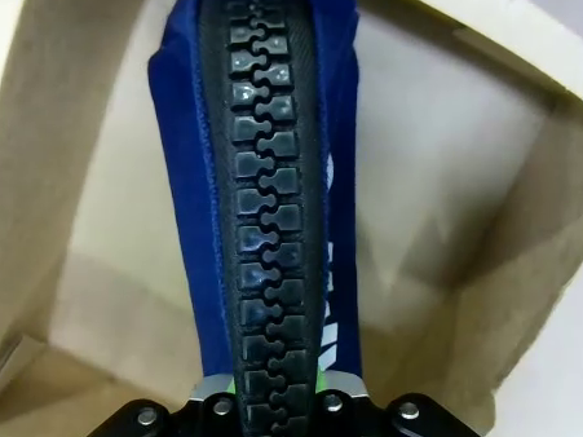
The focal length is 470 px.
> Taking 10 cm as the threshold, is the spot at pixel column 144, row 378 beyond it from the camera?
Yes.
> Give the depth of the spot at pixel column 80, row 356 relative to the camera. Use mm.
Somewhere near 245 mm.
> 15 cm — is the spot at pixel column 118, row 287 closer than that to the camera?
No.
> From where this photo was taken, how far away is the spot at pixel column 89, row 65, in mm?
169 mm or so.
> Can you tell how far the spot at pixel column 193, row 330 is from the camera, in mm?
About 237 mm.
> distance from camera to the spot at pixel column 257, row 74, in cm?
Roughly 7.4 cm.
